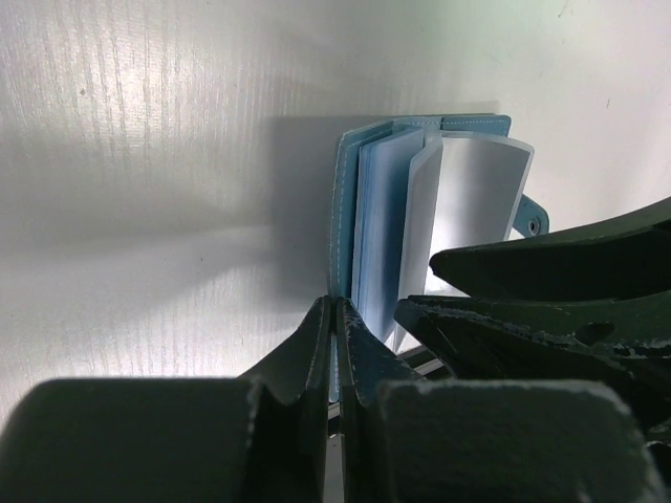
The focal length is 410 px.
Of the spot at (342, 258) and the spot at (314, 258), the one with the larger depth is the spot at (314, 258).
Between the spot at (158, 79) and the spot at (316, 355), the distance is 0.093 m.
The depth of the spot at (51, 194) is 0.113 m.
Subtracting the depth of the spot at (316, 355) from that of the spot at (158, 79) gives 0.028 m.
From the lens, the spot at (586, 262) is about 0.145 m away.
A string stretched from the spot at (596, 212) to the spot at (342, 258) would measure 0.344 m.
